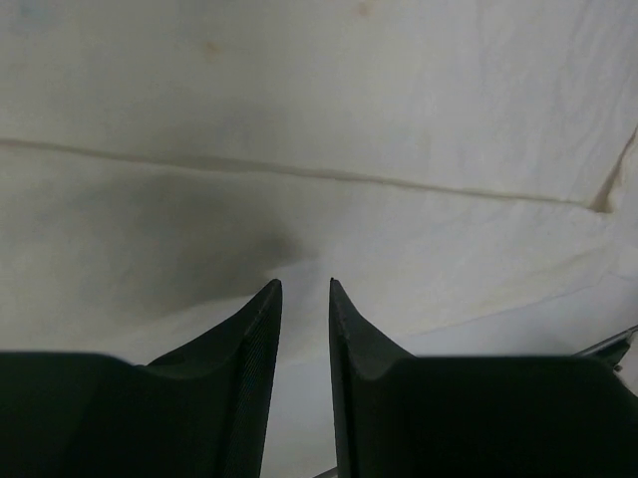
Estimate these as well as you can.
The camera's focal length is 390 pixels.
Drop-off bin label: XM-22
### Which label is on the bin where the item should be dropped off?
The drop-off bin is labelled XM-22.

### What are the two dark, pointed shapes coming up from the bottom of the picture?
They are the black fingers of the gripper.

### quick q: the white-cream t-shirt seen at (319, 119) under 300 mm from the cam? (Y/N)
Y

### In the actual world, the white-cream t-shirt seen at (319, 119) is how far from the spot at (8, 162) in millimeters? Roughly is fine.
roughly 90 mm

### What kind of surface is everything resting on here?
It looks like a plain, flat, pale surface, seen in dim light.

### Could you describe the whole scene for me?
A large piece of cream-coloured fabric, possibly a garment, is spread out and fills most of the dim view, with a long seam or fold running across it. Two black gripper fingers reach up from the bottom, and a paler surface shows beyond the fabric's lower edge.

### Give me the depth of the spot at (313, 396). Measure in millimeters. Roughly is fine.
roughly 221 mm

